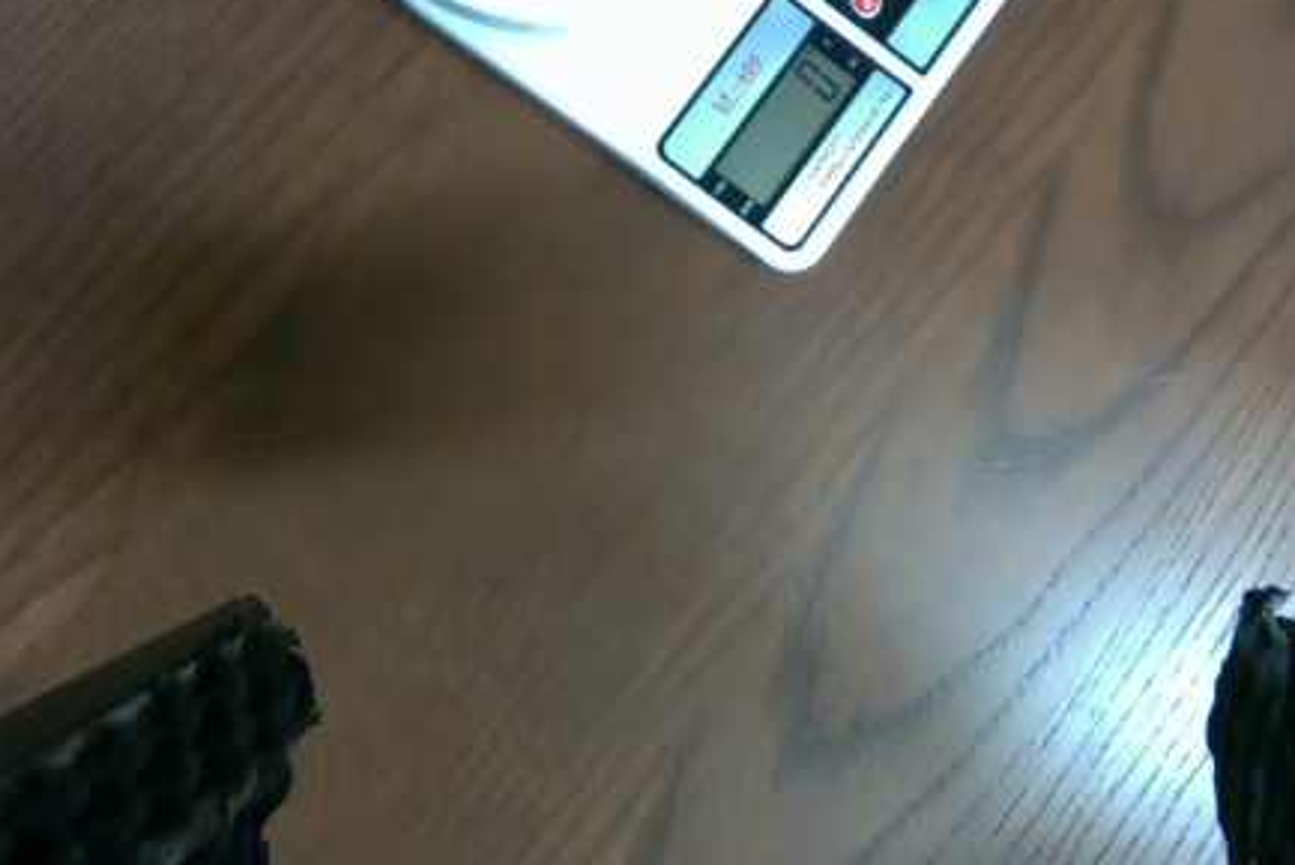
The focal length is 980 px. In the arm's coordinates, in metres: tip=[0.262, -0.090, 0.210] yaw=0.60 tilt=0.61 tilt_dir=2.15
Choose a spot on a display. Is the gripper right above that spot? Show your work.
Display: at (809, 97)
Going straight down, the gripper lands at: (751, 536)
Gap right in the image ≈ 0.016 m
Gap up in the image ≈ 0.139 m
Image right, in the arm's axes = (cos(yaw), sin(yaw)) = (cos(0.60), sin(0.60)) = (0.825, 0.565)
Image up, in the arm's axes = (-sin(yaw), cos(yaw)) = (-0.565, 0.825)
Move = gap right * image right + gap up * image up = 0.016 * (0.825, 0.565) + 0.139 * (-0.565, 0.825) = (-0.065, 0.124) m
New position = tip + move = (0.262, -0.090) + (-0.065, 0.124) = (0.197, 0.034) m
Length of the move = sqrt((-0.065)^2 + 0.124^2) = 0.140 m
Lined up (within 0.02 m)? 0.140 >= 0.02, so no
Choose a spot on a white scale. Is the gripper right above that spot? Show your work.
White scale: at (749, 40)
Going straight down, the gripper lands at: (751, 536)
Gap right in the image ≈ -0.002 m
Gap up in the image ≈ 0.156 m
Image right, in the arm's axes = (cos(yaw), sin(yaw)) = (cos(0.60), sin(0.60)) = (0.825, 0.565)
Image up, in the arm's axes = (-sin(yaw), cos(yaw)) = (-0.565, 0.825)
Move = gap right * image right + gap up * image up = -0.002 * (0.825, 0.565) + 0.156 * (-0.565, 0.825) = (-0.090, 0.128) m
New position = tip + move = (0.262, -0.090) + (-0.090, 0.128) = (0.172, 0.038) m
Length of the move = sqrt((-0.090)^2 + 0.128^2) = 0.156 m
Lined up (within 0.02 m)? 0.156 >= 0.02, so no
